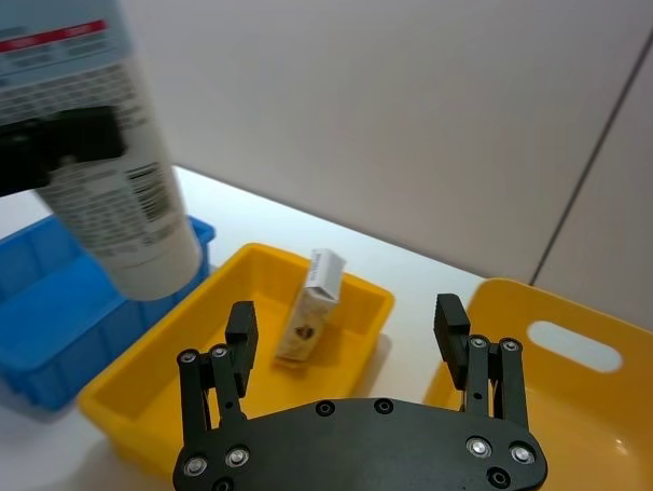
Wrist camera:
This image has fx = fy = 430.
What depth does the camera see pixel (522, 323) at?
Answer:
40.7 cm
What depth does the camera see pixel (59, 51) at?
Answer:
13.9 cm
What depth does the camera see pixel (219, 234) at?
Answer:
59.5 cm
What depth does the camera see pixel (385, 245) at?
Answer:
61.0 cm
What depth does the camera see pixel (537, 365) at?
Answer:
42.2 cm
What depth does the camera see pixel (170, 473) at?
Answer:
27.9 cm
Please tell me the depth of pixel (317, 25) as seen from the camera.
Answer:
49.7 cm
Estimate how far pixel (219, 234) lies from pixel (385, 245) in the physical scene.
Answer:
23.5 cm
